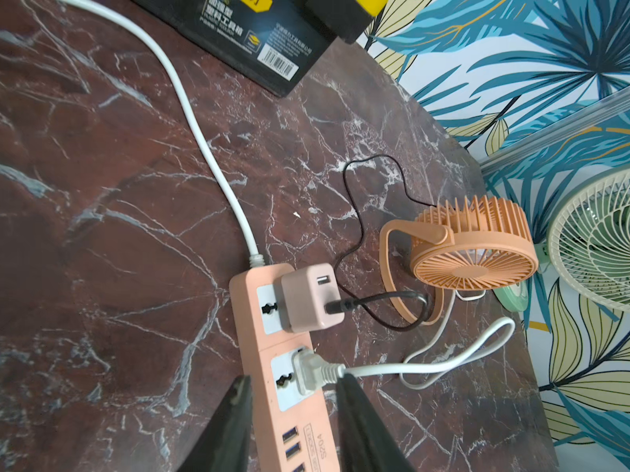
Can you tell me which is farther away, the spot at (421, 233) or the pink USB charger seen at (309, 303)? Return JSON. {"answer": "spot at (421, 233)"}
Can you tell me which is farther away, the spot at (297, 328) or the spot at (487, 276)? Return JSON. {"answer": "spot at (487, 276)"}
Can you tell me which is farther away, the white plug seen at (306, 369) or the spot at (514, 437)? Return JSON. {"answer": "spot at (514, 437)"}
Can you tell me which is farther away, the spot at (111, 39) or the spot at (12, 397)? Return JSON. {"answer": "spot at (111, 39)"}
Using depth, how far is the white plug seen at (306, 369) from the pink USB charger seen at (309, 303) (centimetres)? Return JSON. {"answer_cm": 5.2}
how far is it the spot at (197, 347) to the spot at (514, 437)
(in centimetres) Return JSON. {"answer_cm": 54.2}
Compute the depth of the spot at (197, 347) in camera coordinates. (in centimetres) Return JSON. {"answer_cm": 18.8}
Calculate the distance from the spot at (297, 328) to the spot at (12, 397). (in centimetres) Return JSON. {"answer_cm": 15.8}
